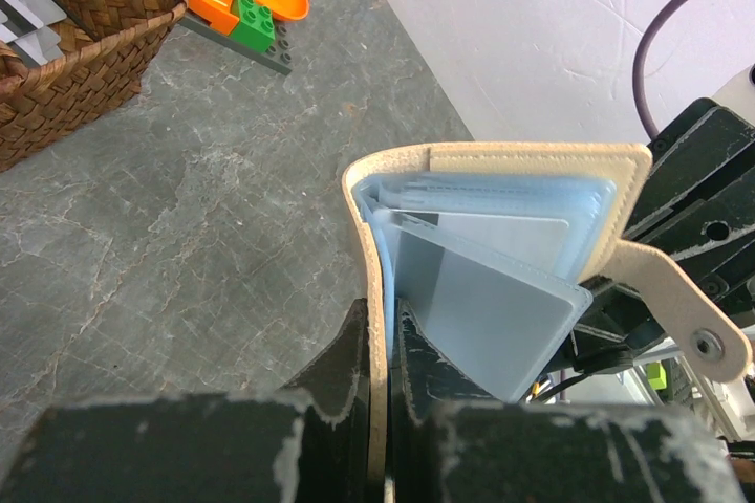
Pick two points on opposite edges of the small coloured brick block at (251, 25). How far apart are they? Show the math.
Real size ~ 3.1 cm
Edge pixels: (236, 25), (273, 26)
Apparent size = sqrt((273 - 236)**2 + (26 - 25)**2) = 37 px
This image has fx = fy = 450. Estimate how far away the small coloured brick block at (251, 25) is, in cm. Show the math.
Distance = focal length * real size / apparent size = 450 * 3.1 / 37 = 37.7 cm
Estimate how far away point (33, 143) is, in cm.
21.0
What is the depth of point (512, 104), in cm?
67.2
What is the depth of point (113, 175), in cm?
25.5
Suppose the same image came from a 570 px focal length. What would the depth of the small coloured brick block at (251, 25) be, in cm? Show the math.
Distance = focal length * real size / apparent size = 570 * 3.1 / 37 = 47.8 cm
